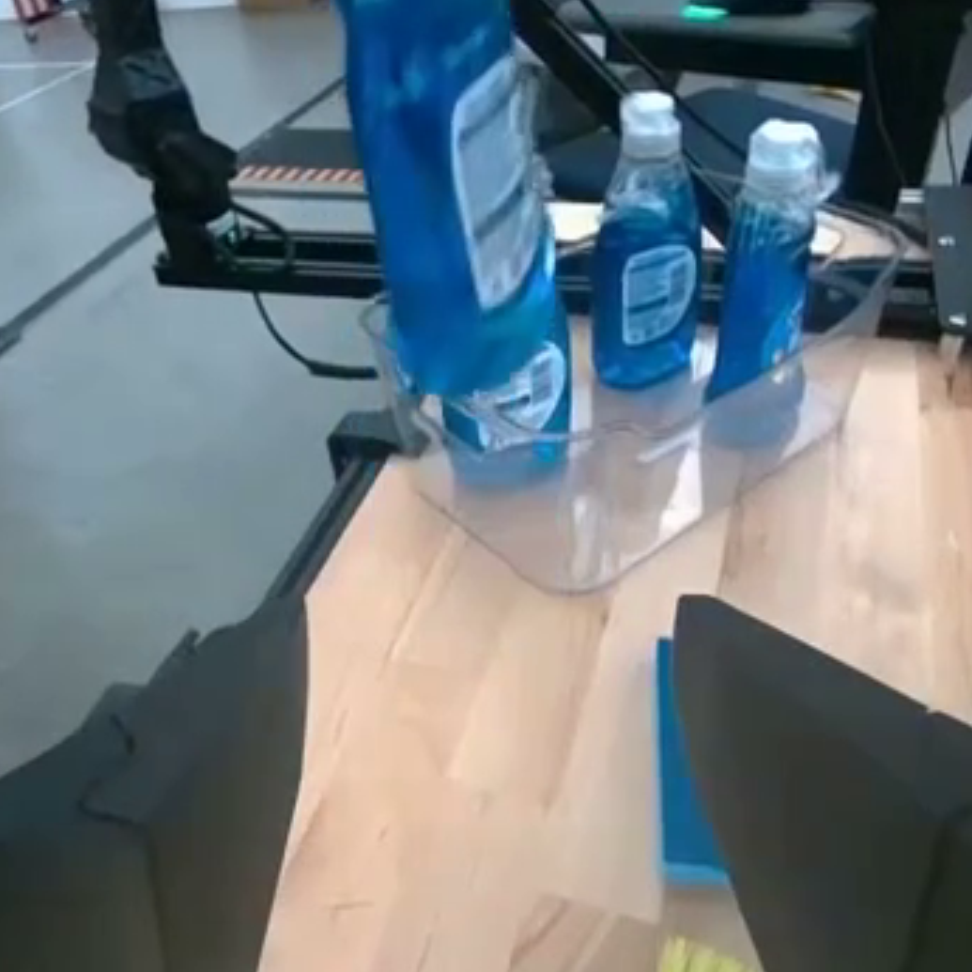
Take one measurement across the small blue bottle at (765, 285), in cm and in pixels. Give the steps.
True size ≈ 15.5 cm
Edges: (750, 442), (782, 123)
Size in pixels = √((782 − 750)² + (442 − 123)²) = 321 px
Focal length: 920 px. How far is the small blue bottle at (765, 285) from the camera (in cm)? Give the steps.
Distance from the camera = focal length × true size / size in pixels = 920 × 15.5 / 321 = 44.4 cm
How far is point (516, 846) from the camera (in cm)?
34.9
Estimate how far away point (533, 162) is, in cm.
24.7
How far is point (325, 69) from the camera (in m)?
4.158
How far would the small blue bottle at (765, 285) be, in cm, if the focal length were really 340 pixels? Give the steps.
Distance from the camera = focal length × true size / size in pixels = 340 × 15.5 / 321 = 16.4 cm
